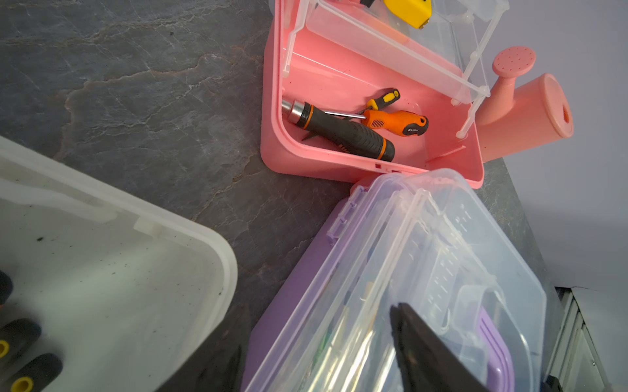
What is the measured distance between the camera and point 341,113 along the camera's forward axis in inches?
10.30

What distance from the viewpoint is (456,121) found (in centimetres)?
29.2

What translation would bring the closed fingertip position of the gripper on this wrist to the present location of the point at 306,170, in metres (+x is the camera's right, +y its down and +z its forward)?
(-0.008, -0.070, 0.104)

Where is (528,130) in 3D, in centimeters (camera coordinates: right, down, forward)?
(31.4, -8.7, 32.5)

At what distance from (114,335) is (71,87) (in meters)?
0.165

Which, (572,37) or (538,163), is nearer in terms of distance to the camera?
(572,37)

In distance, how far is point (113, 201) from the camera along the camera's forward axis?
0.100 meters

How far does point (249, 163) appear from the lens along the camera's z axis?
20.8 centimetres

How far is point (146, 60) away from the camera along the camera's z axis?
0.601 ft

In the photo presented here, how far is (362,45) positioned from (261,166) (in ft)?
0.444

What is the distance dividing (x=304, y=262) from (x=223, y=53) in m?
0.205

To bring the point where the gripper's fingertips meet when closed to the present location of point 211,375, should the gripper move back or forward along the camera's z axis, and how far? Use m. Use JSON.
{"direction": "back", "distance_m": 0.030}

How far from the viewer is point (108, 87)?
0.168 m

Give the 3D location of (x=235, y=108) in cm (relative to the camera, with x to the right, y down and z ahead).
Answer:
(-7.7, -7.6, 21.1)

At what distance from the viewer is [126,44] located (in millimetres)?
179

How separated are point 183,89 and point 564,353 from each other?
0.753 m

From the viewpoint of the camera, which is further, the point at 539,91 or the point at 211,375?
the point at 539,91

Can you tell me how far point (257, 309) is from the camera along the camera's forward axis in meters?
0.187

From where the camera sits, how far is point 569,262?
18.46 inches

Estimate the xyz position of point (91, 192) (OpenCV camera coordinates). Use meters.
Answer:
(-0.100, 0.000, 0.098)

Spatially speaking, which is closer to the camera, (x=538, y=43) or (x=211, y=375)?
(x=211, y=375)

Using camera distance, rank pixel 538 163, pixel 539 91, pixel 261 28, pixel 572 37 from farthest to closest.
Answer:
pixel 538 163 → pixel 572 37 → pixel 539 91 → pixel 261 28

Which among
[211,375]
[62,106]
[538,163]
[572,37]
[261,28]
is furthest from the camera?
[538,163]

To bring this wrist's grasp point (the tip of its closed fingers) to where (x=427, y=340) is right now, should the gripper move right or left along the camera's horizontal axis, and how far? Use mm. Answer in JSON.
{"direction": "right", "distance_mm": 36}

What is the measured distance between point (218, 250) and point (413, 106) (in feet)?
1.061

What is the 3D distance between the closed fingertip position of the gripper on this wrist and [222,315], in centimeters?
5.1

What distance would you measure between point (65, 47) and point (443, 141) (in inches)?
15.31
